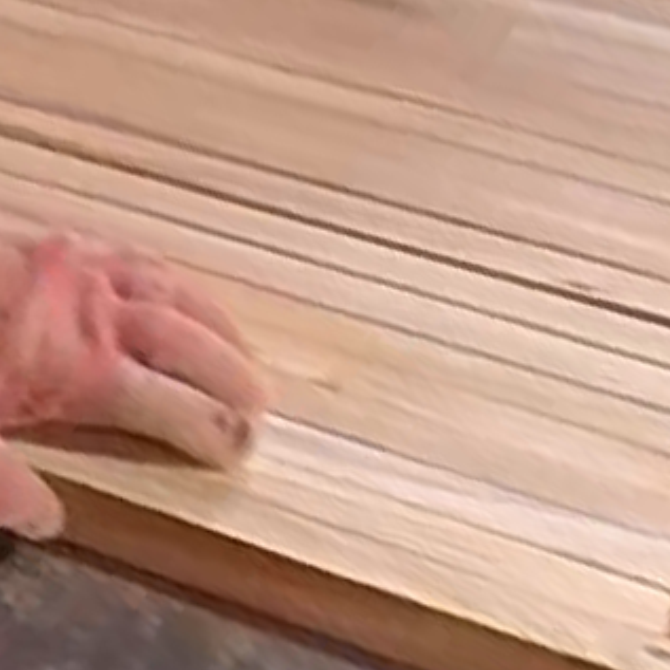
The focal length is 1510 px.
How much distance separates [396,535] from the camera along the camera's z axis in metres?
0.549

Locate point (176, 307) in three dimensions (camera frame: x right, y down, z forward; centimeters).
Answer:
(-5.9, -1.0, 56.4)

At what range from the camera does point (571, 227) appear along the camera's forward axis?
2.096 ft

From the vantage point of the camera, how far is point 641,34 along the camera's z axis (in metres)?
0.733

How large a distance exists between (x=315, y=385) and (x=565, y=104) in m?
0.205

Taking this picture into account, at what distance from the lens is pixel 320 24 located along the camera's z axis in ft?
2.405

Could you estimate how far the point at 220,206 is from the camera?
64.0 cm

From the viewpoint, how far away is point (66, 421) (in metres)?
0.551

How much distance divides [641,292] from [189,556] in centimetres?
21.0

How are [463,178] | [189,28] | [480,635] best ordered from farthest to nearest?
[189,28] > [463,178] > [480,635]

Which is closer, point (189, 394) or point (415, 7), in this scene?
point (189, 394)

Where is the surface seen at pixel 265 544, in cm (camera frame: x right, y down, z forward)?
(-2.5, 7.5, 54.0)

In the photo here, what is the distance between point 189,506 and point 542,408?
142mm

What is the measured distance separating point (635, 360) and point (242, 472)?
16.2 centimetres

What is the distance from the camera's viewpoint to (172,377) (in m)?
0.549

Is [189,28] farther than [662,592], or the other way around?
[189,28]

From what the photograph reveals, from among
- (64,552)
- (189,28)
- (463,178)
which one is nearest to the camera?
(64,552)

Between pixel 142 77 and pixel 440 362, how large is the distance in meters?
0.216

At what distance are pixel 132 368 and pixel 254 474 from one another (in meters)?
0.061

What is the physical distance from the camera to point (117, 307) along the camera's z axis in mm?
551

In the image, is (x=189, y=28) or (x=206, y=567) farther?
(x=189, y=28)

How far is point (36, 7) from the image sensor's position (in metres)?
0.740

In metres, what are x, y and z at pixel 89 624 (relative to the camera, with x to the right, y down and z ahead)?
(-0.094, 0.112, 0.574)
